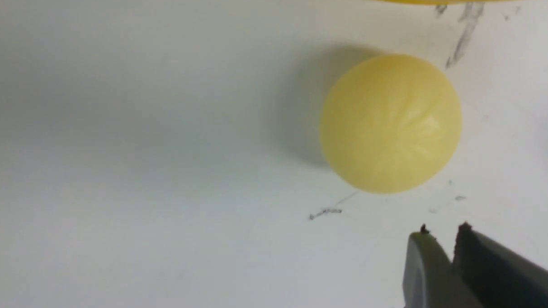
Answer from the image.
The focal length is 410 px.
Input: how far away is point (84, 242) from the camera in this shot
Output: 228 mm
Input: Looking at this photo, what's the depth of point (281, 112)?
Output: 192 mm
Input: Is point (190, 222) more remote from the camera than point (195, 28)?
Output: yes
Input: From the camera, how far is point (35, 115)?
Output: 209 mm
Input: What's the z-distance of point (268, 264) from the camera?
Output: 218 mm
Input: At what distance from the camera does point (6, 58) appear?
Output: 202 mm
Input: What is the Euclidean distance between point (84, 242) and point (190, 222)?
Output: 63 mm
